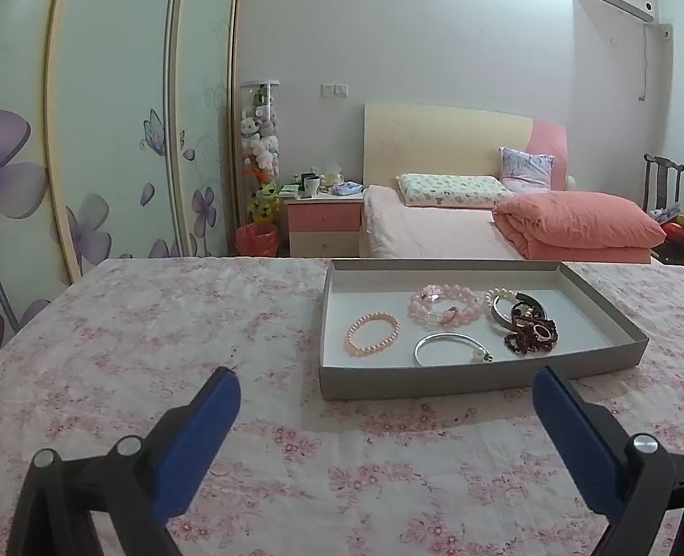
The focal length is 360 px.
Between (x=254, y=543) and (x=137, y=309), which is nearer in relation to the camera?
(x=254, y=543)

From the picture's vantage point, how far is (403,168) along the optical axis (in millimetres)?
2200

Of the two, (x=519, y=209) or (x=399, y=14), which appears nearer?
(x=519, y=209)

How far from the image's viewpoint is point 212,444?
8.7 cm

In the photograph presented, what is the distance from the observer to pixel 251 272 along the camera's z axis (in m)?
0.50

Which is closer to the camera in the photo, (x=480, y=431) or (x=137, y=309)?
(x=480, y=431)

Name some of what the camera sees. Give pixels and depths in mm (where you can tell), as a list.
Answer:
- larger pink bead bracelet (441,304)
- bed (447,225): 1618 mm
- nightstand (326,225): 2084 mm
- silver bangle (451,349)
- small pink bead bracelet (372,335)
- grey tray (465,384): 264 mm

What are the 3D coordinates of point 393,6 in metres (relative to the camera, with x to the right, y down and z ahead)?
(0.275, -1.763, 1.808)

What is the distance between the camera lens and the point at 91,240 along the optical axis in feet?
3.00

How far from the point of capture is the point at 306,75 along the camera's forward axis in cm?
202.5

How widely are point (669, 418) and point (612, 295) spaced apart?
0.24 meters

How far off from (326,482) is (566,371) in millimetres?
222

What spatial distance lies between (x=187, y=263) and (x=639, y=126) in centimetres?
333.7

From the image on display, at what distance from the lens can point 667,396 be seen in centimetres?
22.0

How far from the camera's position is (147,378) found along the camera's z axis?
289mm

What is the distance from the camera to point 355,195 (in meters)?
2.08

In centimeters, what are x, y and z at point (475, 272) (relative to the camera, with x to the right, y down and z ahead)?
(17.2, -0.7, 44.2)

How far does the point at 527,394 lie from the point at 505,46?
2521mm
